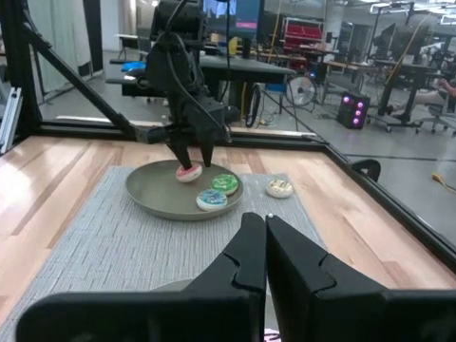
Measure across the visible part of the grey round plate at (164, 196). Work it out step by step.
Physical span ≈ 19.0 cm
Opposite edges: (127, 190), (242, 190)
Span in pixels = 242 − 127 = 115 px
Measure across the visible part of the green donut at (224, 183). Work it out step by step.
Physical span ≈ 4.4 cm
Opposite edges: (214, 178), (236, 188)
Span in pixels = √((236 − 214)² + (188 − 178)²) = 24 px
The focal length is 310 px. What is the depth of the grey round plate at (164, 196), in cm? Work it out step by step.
Distance = focal length × physical span / span in pixels = 310 × 19.0 / 115 = 51.2 cm
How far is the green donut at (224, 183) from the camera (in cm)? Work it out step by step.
Distance = focal length × physical span / span in pixels = 310 × 4.4 / 24 = 56.8 cm
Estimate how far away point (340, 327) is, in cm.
4.8
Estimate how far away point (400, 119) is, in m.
4.494
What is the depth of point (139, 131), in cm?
50.2
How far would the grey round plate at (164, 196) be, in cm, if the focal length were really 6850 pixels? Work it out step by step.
Distance = focal length × physical span / span in pixels = 6850 × 19.0 / 115 = 1131.7 cm
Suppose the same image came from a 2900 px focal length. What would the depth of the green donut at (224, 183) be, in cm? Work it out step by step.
Distance = focal length × physical span / span in pixels = 2900 × 4.4 / 24 = 531.7 cm
